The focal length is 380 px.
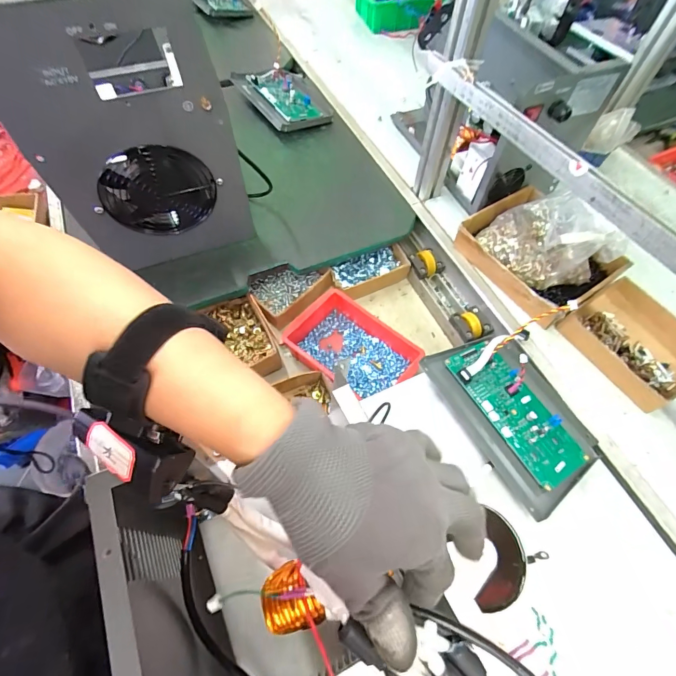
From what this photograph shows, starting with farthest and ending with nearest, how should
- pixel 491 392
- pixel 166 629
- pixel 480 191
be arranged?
1. pixel 480 191
2. pixel 491 392
3. pixel 166 629

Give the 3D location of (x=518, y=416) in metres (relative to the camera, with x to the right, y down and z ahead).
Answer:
(0.239, 0.104, 0.499)

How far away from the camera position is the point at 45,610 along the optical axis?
0.210 meters

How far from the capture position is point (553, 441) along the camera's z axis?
0.485 m

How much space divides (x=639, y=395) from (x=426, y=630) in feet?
1.637

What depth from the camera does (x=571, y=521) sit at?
459 millimetres

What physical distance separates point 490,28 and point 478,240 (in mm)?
288

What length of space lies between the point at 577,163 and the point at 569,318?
0.260 meters

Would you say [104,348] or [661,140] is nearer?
[104,348]

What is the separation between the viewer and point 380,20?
1.103 metres

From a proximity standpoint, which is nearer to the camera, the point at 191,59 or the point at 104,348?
the point at 104,348

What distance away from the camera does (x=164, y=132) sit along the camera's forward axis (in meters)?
0.461

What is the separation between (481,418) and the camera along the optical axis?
50.7 centimetres

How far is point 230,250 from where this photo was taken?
659mm

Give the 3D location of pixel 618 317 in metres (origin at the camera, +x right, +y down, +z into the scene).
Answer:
(0.449, -0.034, 0.603)

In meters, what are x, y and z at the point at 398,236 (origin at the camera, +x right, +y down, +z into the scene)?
(0.113, -0.188, 0.701)

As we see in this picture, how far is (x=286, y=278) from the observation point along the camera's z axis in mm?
725

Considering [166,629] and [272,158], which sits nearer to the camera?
[166,629]

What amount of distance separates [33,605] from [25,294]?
16.9 centimetres

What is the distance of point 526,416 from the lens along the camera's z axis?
49.9 centimetres

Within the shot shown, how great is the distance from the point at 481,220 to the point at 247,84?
0.646 meters

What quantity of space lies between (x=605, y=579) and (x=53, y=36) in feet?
2.638

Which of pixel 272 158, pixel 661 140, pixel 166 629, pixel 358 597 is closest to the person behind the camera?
pixel 358 597
